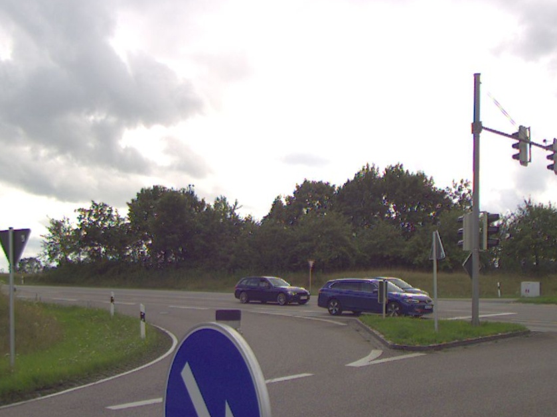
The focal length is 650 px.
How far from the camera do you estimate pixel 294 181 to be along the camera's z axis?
77194 millimetres

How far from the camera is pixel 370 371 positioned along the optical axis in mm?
11711

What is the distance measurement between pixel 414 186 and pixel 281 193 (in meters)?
15.3

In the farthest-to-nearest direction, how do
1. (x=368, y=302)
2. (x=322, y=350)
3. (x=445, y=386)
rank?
(x=368, y=302) > (x=322, y=350) > (x=445, y=386)

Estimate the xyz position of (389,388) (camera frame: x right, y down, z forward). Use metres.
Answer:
(1.67, 2.61, 9.76)

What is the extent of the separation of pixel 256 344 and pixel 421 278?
4042 cm

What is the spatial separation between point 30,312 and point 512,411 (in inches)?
684

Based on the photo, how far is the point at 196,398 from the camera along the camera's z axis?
9.18 m

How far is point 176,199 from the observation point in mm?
72228

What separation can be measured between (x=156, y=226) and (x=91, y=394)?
204ft

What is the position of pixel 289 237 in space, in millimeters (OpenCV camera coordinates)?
(975, 2702, 64033)

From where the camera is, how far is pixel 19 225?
11950 millimetres

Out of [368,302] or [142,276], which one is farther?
[142,276]

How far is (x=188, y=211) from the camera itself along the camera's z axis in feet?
243

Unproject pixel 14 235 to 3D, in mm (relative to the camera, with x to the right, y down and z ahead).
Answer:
(-4966, 485, 12039)

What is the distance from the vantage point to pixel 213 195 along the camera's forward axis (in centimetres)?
7804

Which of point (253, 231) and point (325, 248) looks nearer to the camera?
point (325, 248)

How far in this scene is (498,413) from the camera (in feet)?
25.9

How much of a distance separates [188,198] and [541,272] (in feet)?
130

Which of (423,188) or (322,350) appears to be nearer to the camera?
(322,350)

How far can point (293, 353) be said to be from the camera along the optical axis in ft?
47.0

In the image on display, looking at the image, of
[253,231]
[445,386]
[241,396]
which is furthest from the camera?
[253,231]

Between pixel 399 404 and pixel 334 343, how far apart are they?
24.7 feet
